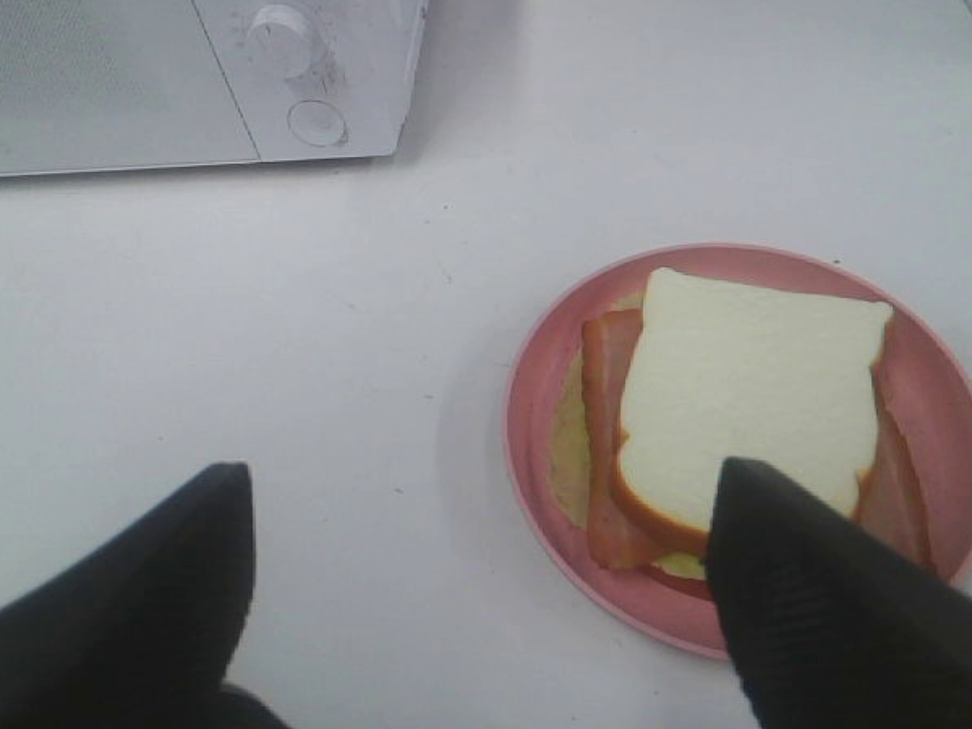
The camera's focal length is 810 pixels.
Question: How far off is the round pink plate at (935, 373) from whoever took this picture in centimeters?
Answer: 37.0

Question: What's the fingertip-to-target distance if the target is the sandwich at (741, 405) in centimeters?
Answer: 25.0

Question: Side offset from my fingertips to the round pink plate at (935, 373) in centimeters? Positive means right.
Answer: 21.1

